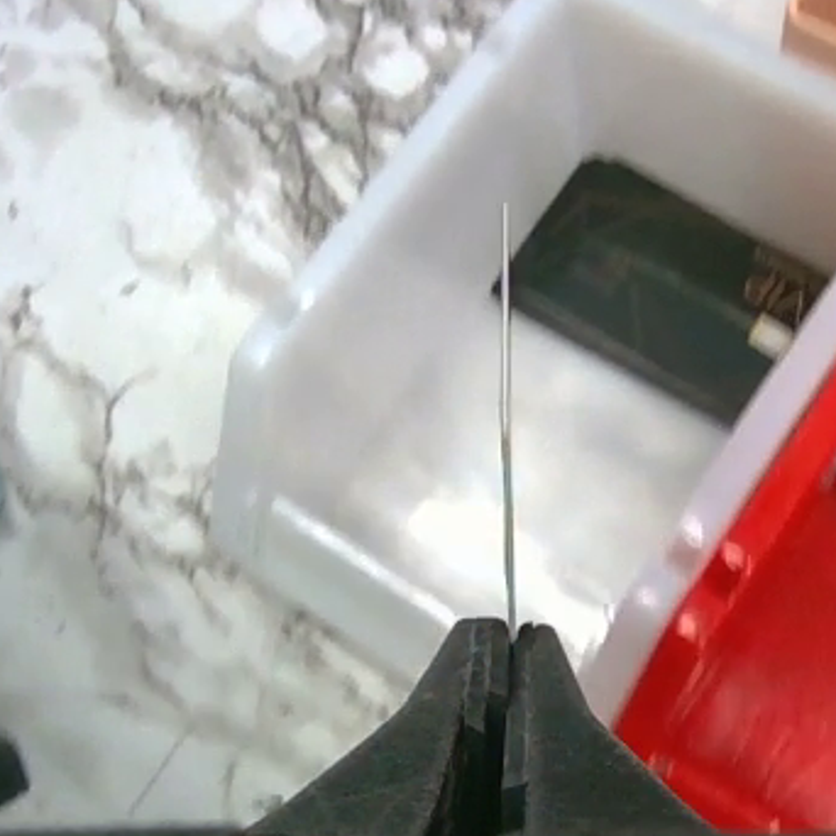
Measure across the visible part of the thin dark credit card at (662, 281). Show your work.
True span ~ 5.5 cm
Edge pixels: (618, 363), (702, 211)
Span in the image = sqrt((702 - 618)**2 + (363 - 211)**2) = 174 px
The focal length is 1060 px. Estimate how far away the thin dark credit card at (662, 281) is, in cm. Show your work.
Depth = focal length * true span / span in the image = 1060 * 5.5 / 174 = 33.5 cm
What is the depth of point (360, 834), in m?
0.08
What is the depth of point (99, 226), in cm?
35.7
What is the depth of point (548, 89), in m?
0.30
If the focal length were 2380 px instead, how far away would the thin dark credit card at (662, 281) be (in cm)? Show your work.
Depth = focal length * true span / span in the image = 2380 * 5.5 / 174 = 75.2 cm
